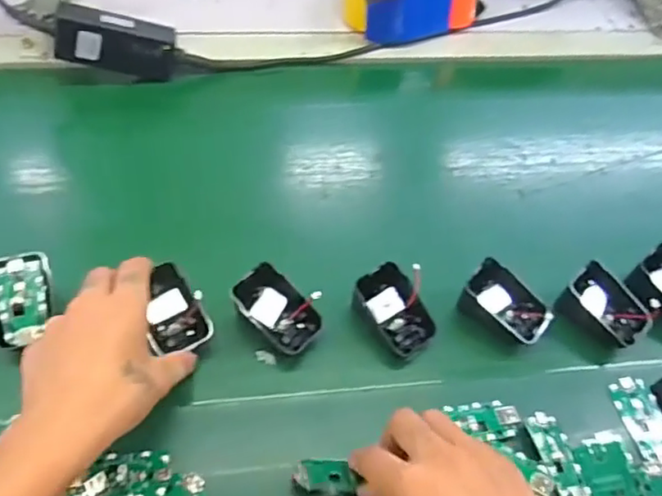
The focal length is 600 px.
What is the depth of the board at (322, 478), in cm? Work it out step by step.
Edge pixels: (292, 479), (361, 479)
Real span ~ 4.5 cm
Apparent span = 361 - 292 = 69 px
Depth = focal length * real span / apparent span = 600 * 4.5 / 69 = 39.1 cm
